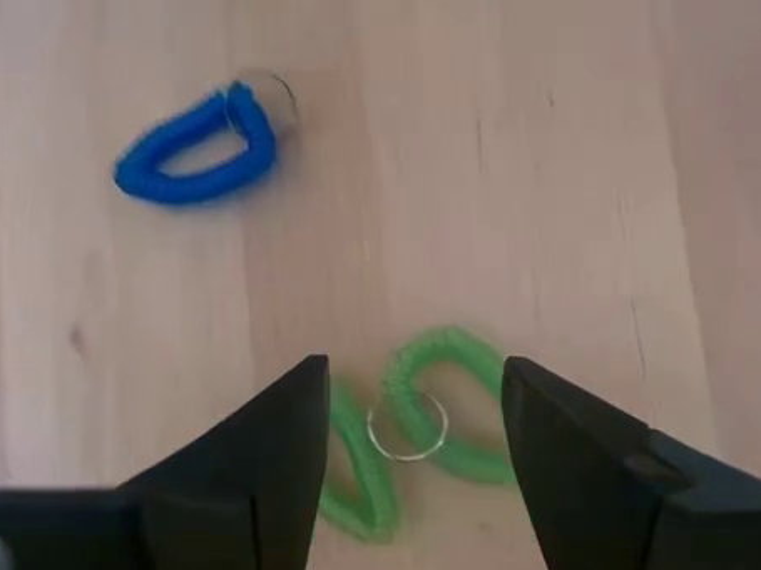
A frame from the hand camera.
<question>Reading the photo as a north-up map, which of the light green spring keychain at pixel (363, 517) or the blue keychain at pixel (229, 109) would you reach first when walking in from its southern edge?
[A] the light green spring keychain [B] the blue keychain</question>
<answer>A</answer>
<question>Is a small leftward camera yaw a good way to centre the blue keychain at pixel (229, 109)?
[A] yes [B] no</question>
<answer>A</answer>
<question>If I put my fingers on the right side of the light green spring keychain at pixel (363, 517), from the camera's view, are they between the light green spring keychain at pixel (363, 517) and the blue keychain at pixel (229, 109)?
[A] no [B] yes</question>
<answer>A</answer>
